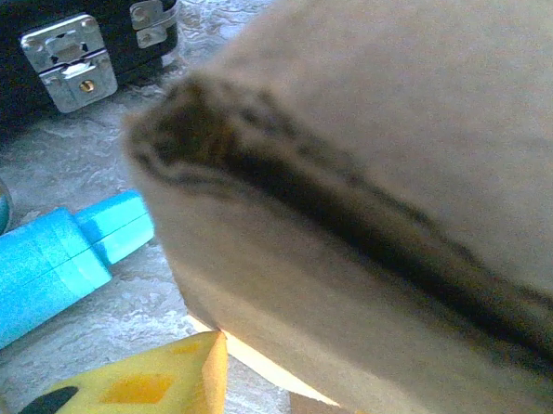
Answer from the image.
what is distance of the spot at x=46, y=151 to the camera 16.2 centimetres
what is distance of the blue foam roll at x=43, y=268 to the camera 11.6 centimetres
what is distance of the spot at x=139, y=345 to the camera 13.9 centimetres
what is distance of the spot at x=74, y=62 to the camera 13.9 centimetres
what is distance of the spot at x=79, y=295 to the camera 12.6 centimetres
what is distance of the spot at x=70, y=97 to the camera 15.0 centimetres
